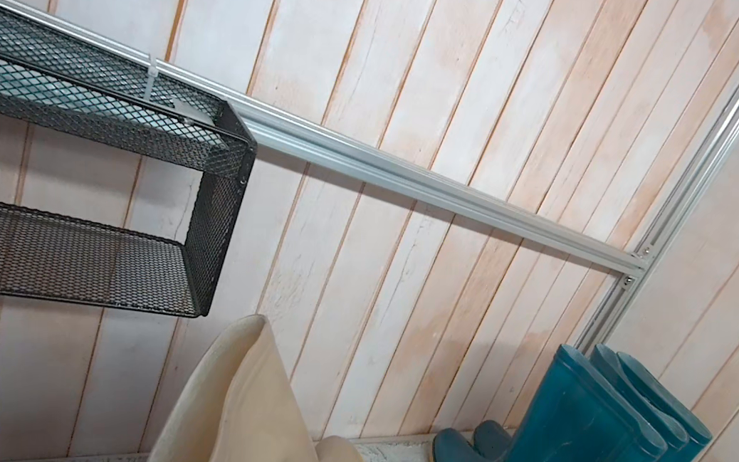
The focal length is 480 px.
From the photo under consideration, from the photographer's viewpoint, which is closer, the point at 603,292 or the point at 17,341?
the point at 17,341

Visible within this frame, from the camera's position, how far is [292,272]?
577mm

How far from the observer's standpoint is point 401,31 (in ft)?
1.666

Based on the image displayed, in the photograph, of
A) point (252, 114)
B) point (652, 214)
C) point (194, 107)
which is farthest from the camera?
point (652, 214)

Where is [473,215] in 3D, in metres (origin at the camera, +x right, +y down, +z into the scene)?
(0.133, -0.017, 0.588)

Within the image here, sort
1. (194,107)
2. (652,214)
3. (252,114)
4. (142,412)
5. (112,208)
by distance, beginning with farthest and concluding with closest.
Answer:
1. (652,214)
2. (142,412)
3. (112,208)
4. (252,114)
5. (194,107)

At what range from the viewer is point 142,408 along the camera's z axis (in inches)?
22.34

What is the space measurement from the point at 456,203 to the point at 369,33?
0.193 m

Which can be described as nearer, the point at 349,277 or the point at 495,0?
the point at 495,0

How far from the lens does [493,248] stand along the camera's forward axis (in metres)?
0.677

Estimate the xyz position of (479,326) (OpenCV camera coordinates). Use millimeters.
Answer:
(176, 142, 729)

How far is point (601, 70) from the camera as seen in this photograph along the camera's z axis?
0.615m

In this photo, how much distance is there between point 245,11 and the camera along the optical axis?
0.455 meters

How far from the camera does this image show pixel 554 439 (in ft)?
1.708

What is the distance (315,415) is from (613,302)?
550mm

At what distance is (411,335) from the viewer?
2.235 feet

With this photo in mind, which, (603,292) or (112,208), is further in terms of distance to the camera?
(603,292)

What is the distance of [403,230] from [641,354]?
0.514 metres

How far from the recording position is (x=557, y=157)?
2.125 ft

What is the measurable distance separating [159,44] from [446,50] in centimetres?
26.7

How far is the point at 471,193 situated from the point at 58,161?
38.4cm

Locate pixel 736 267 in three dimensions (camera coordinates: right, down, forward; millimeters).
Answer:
(592, 52, 669)

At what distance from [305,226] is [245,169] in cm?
22.1
